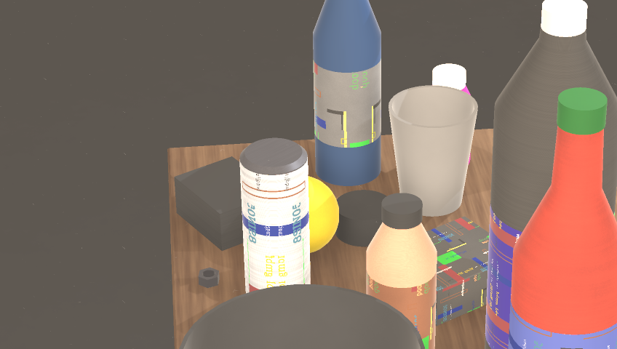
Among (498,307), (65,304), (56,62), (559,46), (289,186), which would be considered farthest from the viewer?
(56,62)

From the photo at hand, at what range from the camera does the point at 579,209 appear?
1087 millimetres

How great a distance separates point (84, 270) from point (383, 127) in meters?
0.709

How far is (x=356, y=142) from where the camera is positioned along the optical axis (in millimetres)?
1543

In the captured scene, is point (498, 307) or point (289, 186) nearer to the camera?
point (498, 307)

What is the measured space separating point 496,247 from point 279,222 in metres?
0.196

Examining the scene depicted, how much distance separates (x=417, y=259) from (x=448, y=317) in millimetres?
124

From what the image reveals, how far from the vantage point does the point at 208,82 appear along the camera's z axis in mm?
3524

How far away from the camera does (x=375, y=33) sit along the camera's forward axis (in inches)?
59.28

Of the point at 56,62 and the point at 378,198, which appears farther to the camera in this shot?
the point at 56,62

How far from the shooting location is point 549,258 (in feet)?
3.599

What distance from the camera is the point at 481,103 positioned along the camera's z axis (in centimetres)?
342.5

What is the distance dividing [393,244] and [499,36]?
2.456m

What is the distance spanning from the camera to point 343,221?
4.835 ft

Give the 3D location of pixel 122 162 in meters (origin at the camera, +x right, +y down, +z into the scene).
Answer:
(-0.348, -0.022, 3.255)

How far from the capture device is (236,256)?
147.0 cm

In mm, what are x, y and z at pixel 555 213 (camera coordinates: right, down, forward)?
(155, 24, 1093)

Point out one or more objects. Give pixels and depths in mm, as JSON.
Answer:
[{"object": "cap", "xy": [359, 217], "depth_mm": 1469}, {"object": "bottle", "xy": [404, 264], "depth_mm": 1270}]
